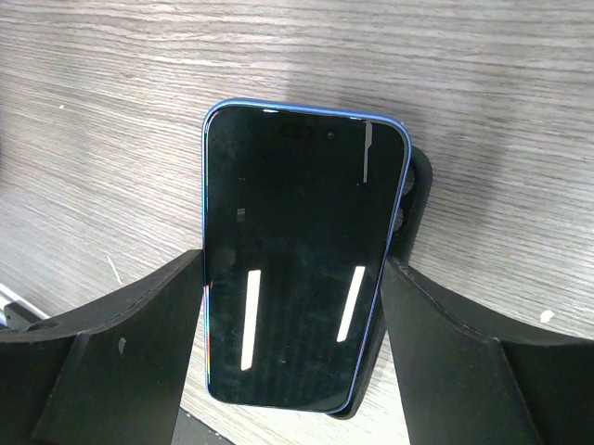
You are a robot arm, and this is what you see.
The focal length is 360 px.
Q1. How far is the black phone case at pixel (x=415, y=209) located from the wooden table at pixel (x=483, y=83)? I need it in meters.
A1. Approximately 0.051 meters.

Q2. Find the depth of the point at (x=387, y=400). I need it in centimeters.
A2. Approximately 19.1 centimeters.

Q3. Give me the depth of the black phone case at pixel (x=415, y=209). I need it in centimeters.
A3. Maybe 14.4 centimeters.

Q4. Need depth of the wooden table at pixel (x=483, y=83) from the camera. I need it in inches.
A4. About 5.1 inches from the camera.

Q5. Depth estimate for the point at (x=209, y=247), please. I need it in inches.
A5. Its depth is about 5.6 inches.

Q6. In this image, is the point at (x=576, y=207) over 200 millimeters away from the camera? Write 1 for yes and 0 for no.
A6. 0

